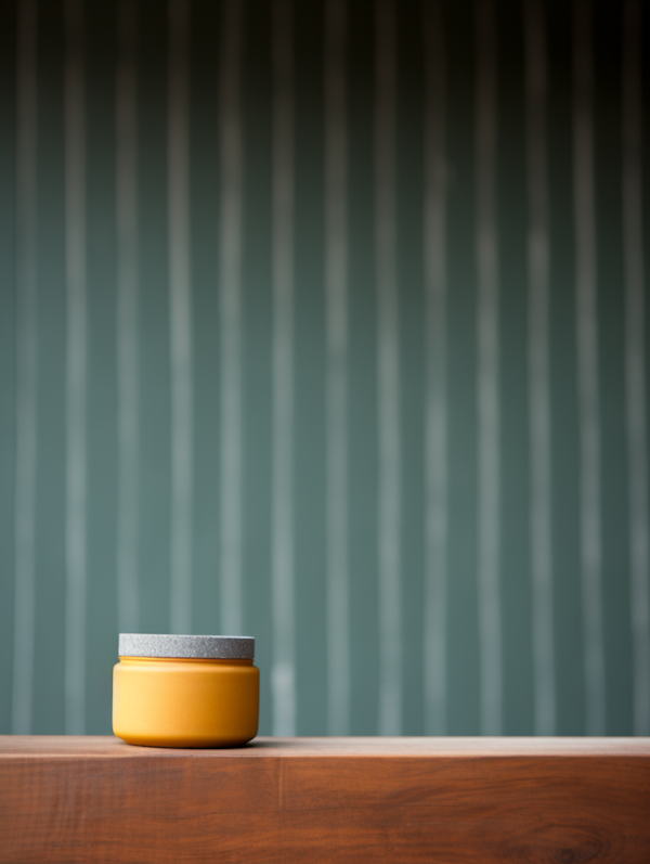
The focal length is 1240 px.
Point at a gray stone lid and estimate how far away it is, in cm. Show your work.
Pixel: (186, 646)
Endpoints: (119, 644), (254, 648)
Apparent size = sqrt((254 - 119)**2 + (648 - 644)**2) = 135 px
Real size ~ 7.8 cm
Distance from the camera = focal length * real size / apparent size = 1240 * 7.8 / 135 = 71.6 cm
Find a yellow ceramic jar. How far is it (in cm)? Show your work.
Pixel: (185, 691)
Endpoints: (113, 688), (259, 692)
Apparent size = sqrt((259 - 113)**2 + (692 - 688)**2) = 146 px
Real size ~ 8.5 cm
Distance from the camera = focal length * real size / apparent size = 1240 * 8.5 / 146 = 72.2 cm
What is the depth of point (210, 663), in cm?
72.1
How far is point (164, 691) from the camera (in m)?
0.71
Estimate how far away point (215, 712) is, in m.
0.71
